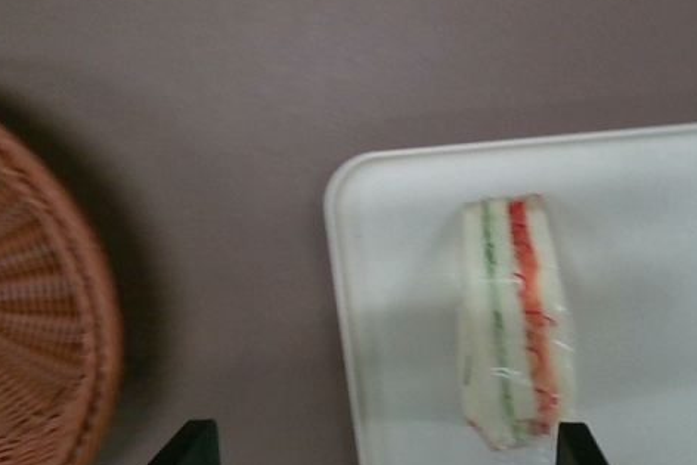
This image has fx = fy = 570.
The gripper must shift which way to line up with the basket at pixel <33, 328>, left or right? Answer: left
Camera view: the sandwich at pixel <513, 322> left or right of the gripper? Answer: right
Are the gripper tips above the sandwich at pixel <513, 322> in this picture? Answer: no
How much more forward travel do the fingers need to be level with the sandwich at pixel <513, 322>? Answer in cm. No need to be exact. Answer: ~14 centimetres
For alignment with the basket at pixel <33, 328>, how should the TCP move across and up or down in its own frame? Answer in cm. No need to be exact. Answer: 24 centimetres to the left, 3 centimetres down
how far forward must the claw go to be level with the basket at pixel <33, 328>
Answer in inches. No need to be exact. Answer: ~8 inches
